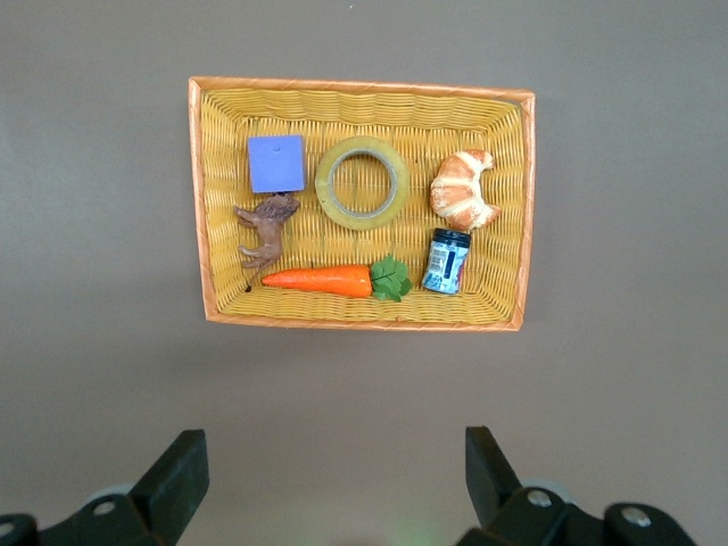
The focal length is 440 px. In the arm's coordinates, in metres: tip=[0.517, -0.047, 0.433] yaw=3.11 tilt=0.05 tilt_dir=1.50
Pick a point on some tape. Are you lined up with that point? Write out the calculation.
Tape: pixel (362, 183)
Where the gripper would land: (355, 268)
Offset right in the picture ≈ 0.010 m
Offset up in the picture ≈ 0.106 m
Picture right, in the arm's axes = (cos(yaw), sin(yaw)) = (cos(3.11), sin(3.11)) = (-1.000, 0.032)
Picture up, in the arm's axes = (-sin(yaw), cos(yaw)) = (-0.032, -1.000)
Move = offset right * picture right + offset up * picture up = 0.010 * (-1.000, 0.032) + 0.106 * (-0.032, -1.000) = (-0.013, -0.106) m
Goal = tip + move = (0.517, -0.047) + (-0.013, -0.106) = (0.504, -0.153) m
Length of the move = sqrt((-0.013)^2 + (-0.106)^2) = 0.107 m
Lined up (within 0.02 m)? 0.107 >= 0.02, so no
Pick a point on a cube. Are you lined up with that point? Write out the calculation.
Cube: pixel (278, 164)
Where the gripper would land: (355, 268)
Offset right in the picture ≈ -0.086 m
Offset up in the picture ≈ 0.127 m
Picture right, in the arm's axes = (cos(yaw), sin(yaw)) = (cos(3.11), sin(3.11)) = (-1.000, 0.032)
Picture up, in the arm's axes = (-sin(yaw), cos(yaw)) = (-0.032, -1.000)
Move = offset right * picture right + offset up * picture up = -0.086 * (-1.000, 0.032) + 0.127 * (-0.032, -1.000) = (0.082, -0.130) m
Goal = tip + move = (0.517, -0.047) + (0.082, -0.130) = (0.599, -0.177) m
Length of the move = sqrt(0.082^2 + (-0.130)^2) = 0.154 m
Lined up (within 0.02 m)? 0.154 >= 0.02, so no
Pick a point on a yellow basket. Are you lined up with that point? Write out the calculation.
Yellow basket: pixel (516, 206)
Where the gripper would land: (355, 268)
Offset right in the picture ≈ 0.194 m
Offset up in the picture ≈ 0.076 m
Picture right, in the arm's axes = (cos(yaw), sin(yaw)) = (cos(3.11), sin(3.11)) = (-1.000, 0.032)
Picture up, in the arm's axes = (-sin(yaw), cos(yaw)) = (-0.032, -1.000)
Move = offset right * picture right + offset up * picture up = 0.194 * (-1.000, 0.032) + 0.076 * (-0.032, -1.000) = (-0.196, -0.070) m
Goal = tip + move = (0.517, -0.047) + (-0.196, -0.070) = (0.321, -0.117) m
Length of the move = sqrt((-0.196)^2 + (-0.070)^2) = 0.208 m
Lined up (within 0.02 m)? 0.208 >= 0.02, so no
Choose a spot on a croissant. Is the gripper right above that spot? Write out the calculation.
Croissant: pixel (464, 190)
Where the gripper would land: (355, 268)
Offset right in the picture ≈ 0.131 m
Offset up in the picture ≈ 0.095 m
Picture right, in the arm's axes = (cos(yaw), sin(yaw)) = (cos(3.11), sin(3.11)) = (-1.000, 0.032)
Picture up, in the arm's axes = (-sin(yaw), cos(yaw)) = (-0.032, -1.000)
Move = offset right * picture right + offset up * picture up = 0.131 * (-1.000, 0.032) + 0.095 * (-0.032, -1.000) = (-0.134, -0.091) m
Goal = tip + move = (0.517, -0.047) + (-0.134, -0.091) = (0.383, -0.138) m
Length of the move = sqrt((-0.134)^2 + (-0.091)^2) = 0.162 m
Lined up (within 0.02 m)? 0.162 >= 0.02, so no
